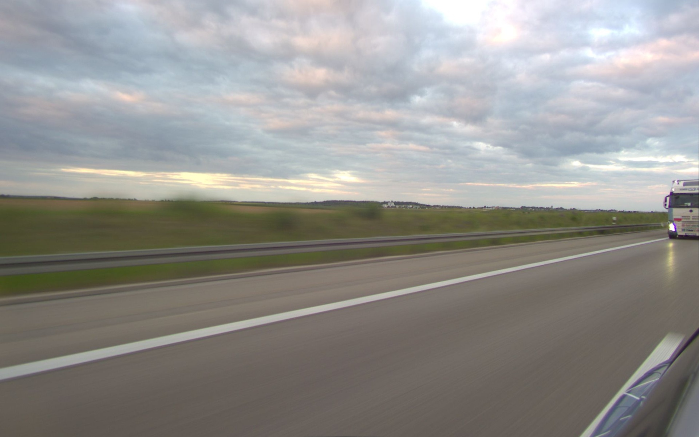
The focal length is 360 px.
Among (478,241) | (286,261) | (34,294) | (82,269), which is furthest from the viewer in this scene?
(478,241)

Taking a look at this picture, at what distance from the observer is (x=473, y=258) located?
12.1 metres

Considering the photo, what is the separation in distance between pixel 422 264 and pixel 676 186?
2461 centimetres

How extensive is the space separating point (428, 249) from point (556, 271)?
4919mm

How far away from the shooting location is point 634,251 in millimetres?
14587

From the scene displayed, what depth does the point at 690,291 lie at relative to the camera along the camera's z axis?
7.00 meters

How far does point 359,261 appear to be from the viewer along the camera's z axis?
10803 mm

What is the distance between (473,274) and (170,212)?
8.90m

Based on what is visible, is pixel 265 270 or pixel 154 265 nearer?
pixel 154 265

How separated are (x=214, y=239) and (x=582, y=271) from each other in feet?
32.6

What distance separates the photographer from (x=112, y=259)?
6.83 m

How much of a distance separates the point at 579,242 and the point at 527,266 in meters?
11.3

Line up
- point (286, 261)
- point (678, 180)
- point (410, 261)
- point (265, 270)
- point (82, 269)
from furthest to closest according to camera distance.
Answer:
point (678, 180), point (410, 261), point (286, 261), point (265, 270), point (82, 269)

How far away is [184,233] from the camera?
10564 mm

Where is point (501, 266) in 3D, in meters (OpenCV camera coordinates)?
(4.47, 1.42, 10.31)

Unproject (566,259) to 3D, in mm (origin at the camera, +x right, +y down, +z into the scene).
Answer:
(7186, 1421, 11728)

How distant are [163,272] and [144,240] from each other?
2.46m

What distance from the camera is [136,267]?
7.62 meters

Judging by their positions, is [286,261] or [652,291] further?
[286,261]

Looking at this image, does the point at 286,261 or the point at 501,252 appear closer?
the point at 286,261

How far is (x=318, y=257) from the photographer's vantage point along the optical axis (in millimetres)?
10701

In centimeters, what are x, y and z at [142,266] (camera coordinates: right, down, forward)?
(-439, 110, 786)

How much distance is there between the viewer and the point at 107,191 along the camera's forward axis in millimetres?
10026
